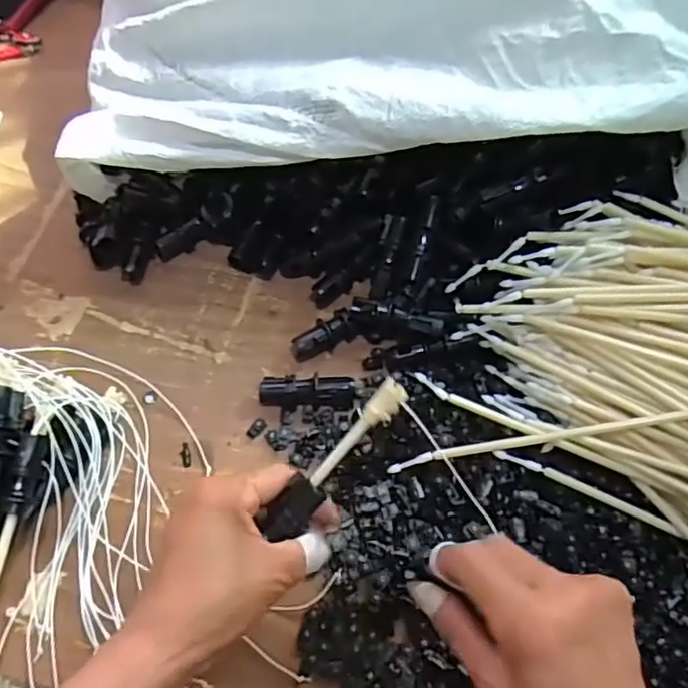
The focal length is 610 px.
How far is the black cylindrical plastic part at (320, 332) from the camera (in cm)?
45.4
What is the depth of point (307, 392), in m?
0.423
